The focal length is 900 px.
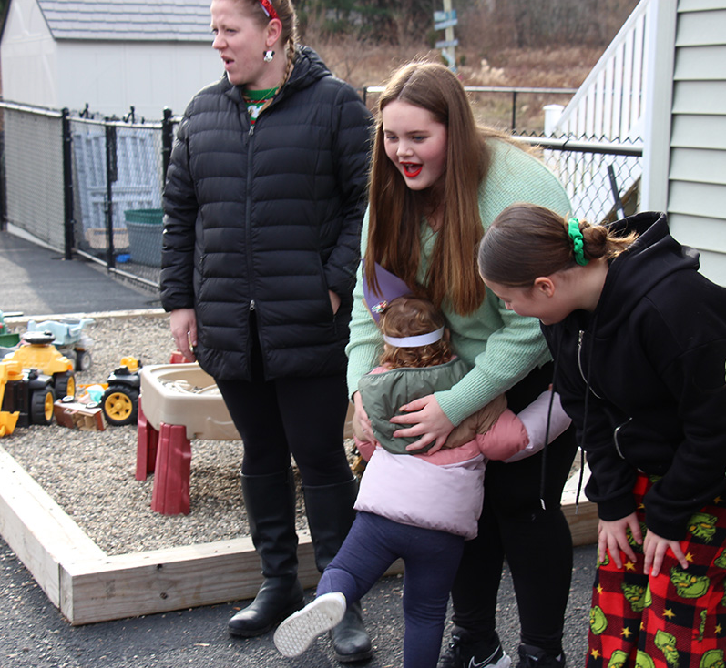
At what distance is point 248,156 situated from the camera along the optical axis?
8.88 ft

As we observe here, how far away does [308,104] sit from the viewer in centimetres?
270

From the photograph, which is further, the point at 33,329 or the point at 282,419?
the point at 33,329

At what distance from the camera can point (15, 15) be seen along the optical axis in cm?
1506

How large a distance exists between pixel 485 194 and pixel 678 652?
1.12 meters

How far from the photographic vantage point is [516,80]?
29607 mm

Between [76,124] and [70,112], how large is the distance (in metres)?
0.17

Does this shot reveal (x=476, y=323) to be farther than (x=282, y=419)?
No

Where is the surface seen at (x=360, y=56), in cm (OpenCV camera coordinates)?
(-9, -905, 2928)

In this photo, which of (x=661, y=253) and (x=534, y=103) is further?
(x=534, y=103)

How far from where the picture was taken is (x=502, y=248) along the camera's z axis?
1869mm

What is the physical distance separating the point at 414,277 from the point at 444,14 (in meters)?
20.1

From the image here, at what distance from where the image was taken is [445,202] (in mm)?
2176

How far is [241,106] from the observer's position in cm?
273

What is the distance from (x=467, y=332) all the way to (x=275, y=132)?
2.88 ft

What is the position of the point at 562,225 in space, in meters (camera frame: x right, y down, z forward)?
(0.42, -0.23, 1.89)

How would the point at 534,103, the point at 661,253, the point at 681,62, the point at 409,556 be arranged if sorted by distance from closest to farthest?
the point at 661,253
the point at 409,556
the point at 681,62
the point at 534,103

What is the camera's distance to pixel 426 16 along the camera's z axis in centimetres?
3497

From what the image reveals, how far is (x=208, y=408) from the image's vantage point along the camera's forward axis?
11.6ft

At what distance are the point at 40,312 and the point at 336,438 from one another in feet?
19.6

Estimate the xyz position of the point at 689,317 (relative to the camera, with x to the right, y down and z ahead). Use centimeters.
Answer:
(63, -3, 173)

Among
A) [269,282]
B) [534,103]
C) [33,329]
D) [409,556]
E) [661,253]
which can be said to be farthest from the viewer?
[534,103]

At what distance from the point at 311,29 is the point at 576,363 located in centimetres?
2979
